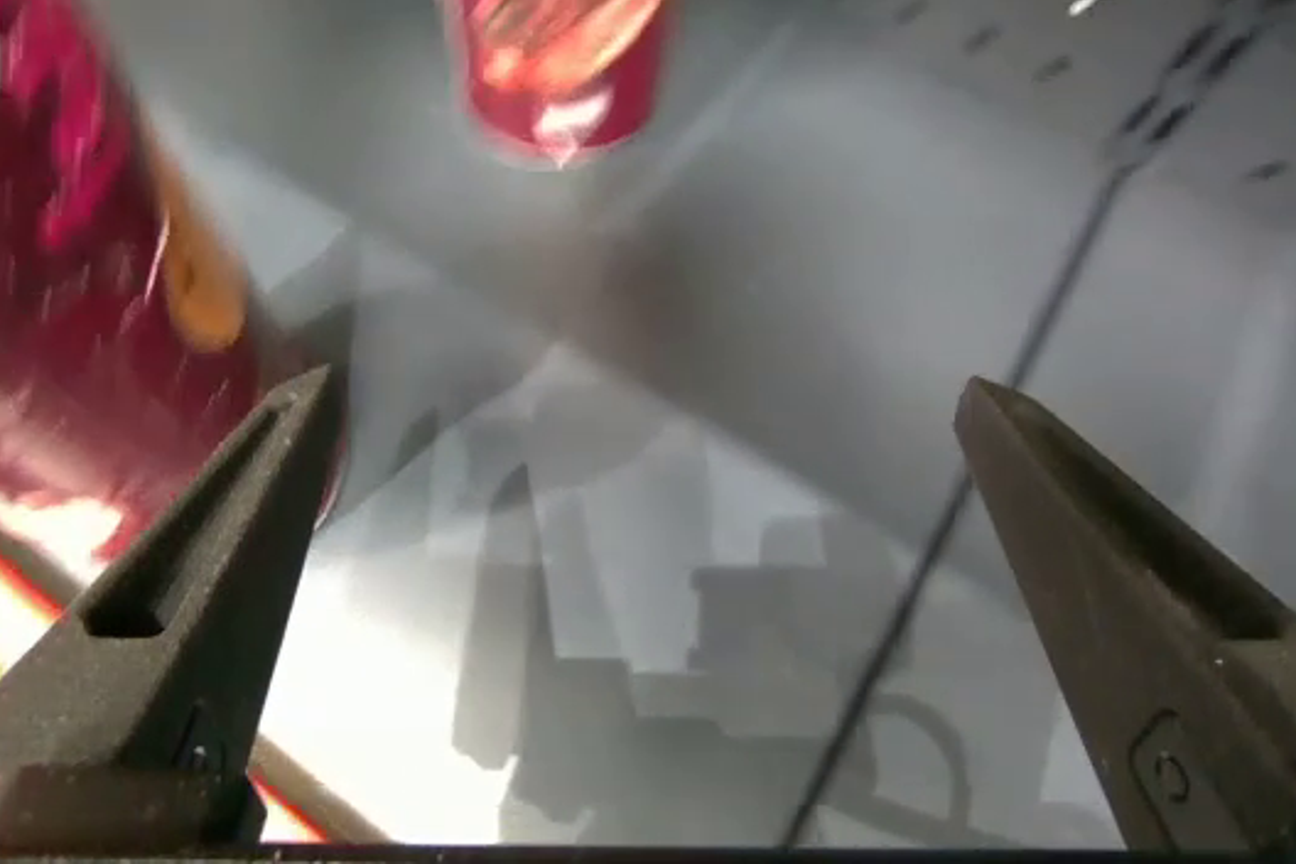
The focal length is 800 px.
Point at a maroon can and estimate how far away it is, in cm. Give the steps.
Pixel: (560, 40)
Endpoints: (465, 73), (659, 73)
Span in pixels = 659 − 465 = 194 px
True span ≈ 6.1 cm
Distance from the camera = focal length × true span / span in pixels = 800 × 6.1 / 194 = 25.2 cm
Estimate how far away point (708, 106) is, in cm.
29.3
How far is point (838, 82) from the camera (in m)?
0.295
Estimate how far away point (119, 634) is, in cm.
7.6
